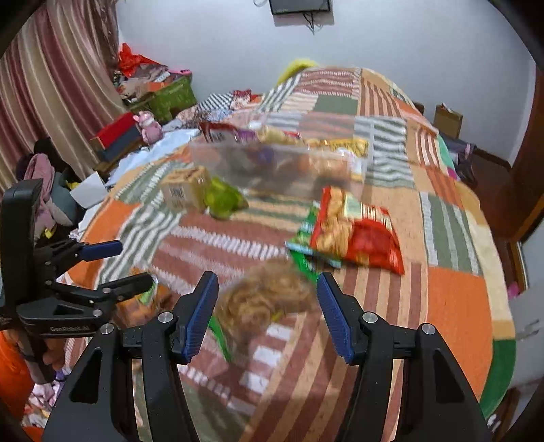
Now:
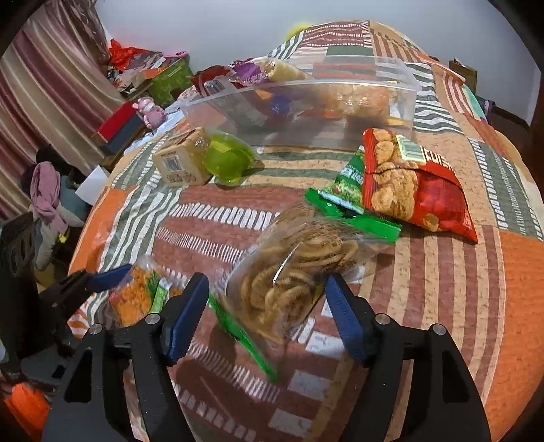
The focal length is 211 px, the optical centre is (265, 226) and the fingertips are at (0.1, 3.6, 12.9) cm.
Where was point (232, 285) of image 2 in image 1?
[221, 295]
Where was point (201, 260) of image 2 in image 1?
[197, 271]
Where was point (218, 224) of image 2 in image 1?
[211, 246]
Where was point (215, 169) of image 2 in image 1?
[211, 203]
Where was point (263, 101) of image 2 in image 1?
[253, 153]
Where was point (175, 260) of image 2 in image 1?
[175, 269]
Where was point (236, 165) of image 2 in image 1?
[228, 203]
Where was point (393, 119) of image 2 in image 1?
[356, 176]
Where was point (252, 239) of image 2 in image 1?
[235, 261]
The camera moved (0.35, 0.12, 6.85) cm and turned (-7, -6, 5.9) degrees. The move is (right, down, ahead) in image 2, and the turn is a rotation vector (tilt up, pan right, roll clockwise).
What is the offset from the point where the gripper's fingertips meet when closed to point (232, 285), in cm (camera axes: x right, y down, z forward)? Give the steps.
Same point in image 1: (221, 295)
Lens distortion: too large to triangulate
Estimated depth ≈ 11.2 cm
Right of the camera ≈ -1.8 cm
Down from the camera ≈ 3.3 cm
From the fingertips = (right, down, depth) - fingertips = (-1.8, 3.3, 11.2) - (0.1, 3.6, 12.9) = (-1.9, -0.3, -1.7) cm
Would the fingertips close on that exact spot? yes
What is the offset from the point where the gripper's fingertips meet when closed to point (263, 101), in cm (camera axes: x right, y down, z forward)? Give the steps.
Same point in image 1: (253, 153)
Lens distortion: too large to triangulate
Estimated depth ≈ 18.3 cm
Right of the camera ≈ -0.3 cm
Down from the camera ≈ -12.3 cm
From the fingertips = (right, down, depth) - fingertips = (-0.3, -12.3, 18.3) - (0.1, 3.6, 12.9) = (-0.4, -15.9, 5.4) cm
Would the fingertips close on that exact spot? no
